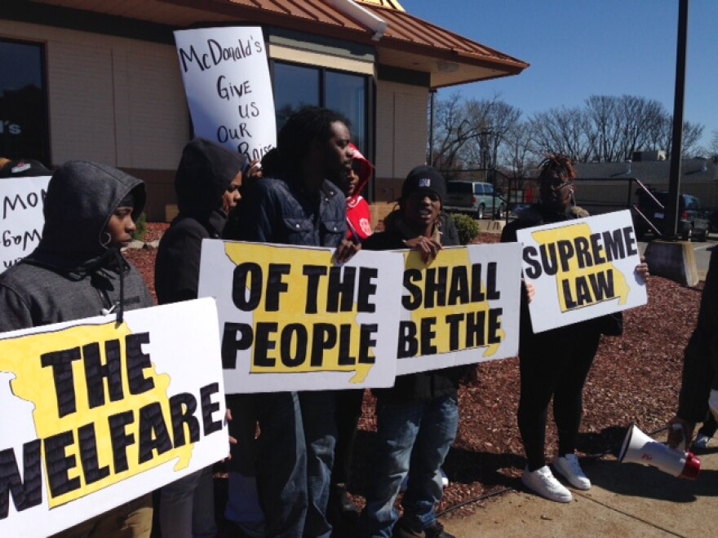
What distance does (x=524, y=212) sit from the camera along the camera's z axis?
381cm

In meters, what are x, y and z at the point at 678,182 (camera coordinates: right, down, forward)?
(5.40, -1.47, 10.64)

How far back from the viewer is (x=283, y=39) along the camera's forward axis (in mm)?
11648

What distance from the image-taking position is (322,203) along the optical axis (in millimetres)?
2850

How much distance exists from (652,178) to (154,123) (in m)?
60.0

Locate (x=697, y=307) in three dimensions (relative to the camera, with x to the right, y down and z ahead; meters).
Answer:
(4.68, 0.54, 8.71)

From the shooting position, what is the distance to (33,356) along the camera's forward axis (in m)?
1.82

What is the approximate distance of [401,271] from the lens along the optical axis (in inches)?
115

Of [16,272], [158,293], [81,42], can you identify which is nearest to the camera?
[16,272]

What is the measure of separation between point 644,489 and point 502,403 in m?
1.28

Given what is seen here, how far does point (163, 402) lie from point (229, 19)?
10127mm

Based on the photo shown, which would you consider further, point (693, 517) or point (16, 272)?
point (693, 517)

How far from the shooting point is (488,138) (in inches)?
2781

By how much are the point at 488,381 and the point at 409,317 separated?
2.62 metres

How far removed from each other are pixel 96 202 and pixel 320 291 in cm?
105

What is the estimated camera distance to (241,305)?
257 centimetres

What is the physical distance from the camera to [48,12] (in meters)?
10.5

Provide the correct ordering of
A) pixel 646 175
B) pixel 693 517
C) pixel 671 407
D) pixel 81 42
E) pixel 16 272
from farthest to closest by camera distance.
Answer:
pixel 646 175 → pixel 81 42 → pixel 671 407 → pixel 693 517 → pixel 16 272

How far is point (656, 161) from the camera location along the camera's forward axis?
66.4 m

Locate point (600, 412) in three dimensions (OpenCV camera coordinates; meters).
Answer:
(1.94, 1.16, 5.08)

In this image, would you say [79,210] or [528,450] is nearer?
[79,210]

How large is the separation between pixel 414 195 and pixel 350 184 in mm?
1018

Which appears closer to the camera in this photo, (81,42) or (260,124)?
(260,124)
